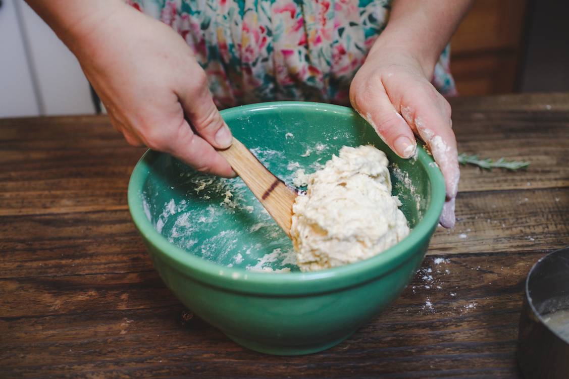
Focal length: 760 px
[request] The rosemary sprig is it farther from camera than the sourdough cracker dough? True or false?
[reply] True.
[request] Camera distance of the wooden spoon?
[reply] Around 61.8cm.
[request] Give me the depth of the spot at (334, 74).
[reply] Around 81.5cm.
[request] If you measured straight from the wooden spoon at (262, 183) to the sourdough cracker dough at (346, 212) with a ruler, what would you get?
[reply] Around 8.6cm.
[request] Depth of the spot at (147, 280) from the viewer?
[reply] Around 63.7cm.
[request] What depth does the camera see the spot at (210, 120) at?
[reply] Around 59.6cm.
